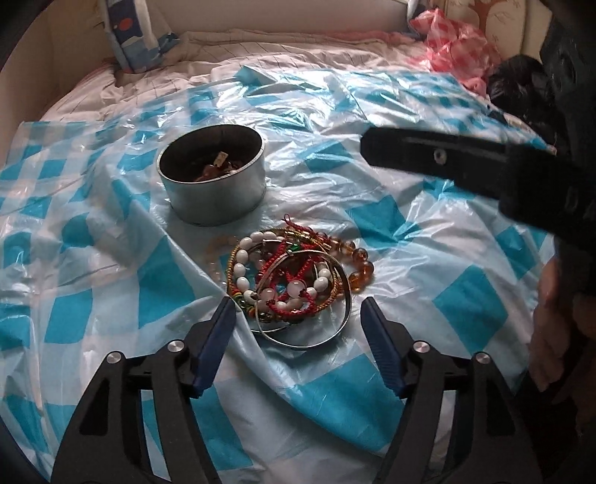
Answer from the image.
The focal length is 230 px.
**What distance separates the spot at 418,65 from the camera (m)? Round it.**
0.65

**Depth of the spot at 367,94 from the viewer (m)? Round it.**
0.35

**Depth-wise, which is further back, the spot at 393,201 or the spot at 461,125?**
spot at 461,125

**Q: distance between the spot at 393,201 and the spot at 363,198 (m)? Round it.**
0.03

